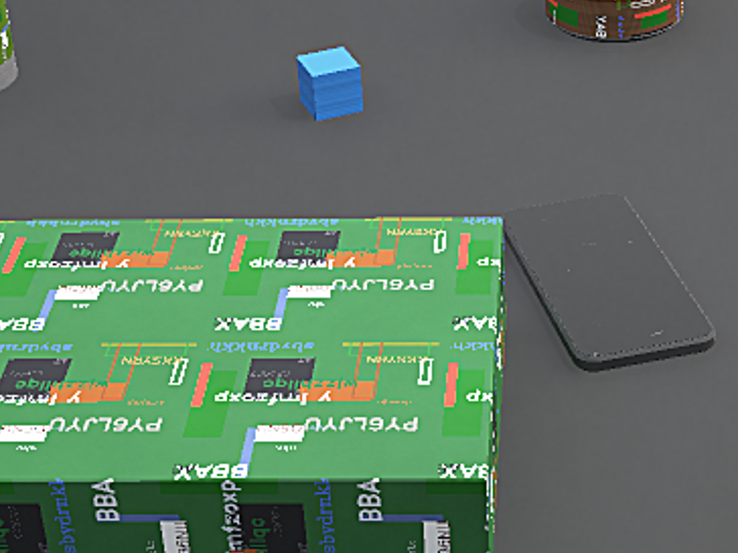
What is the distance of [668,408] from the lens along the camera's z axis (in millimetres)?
871

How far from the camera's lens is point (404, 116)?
112.0 cm

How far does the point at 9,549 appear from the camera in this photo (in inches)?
30.84

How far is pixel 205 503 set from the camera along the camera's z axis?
762mm

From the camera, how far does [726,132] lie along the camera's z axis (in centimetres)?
108.2

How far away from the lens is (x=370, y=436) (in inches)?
30.41

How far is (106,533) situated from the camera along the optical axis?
2.542 ft

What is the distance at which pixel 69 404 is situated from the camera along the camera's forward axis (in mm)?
804
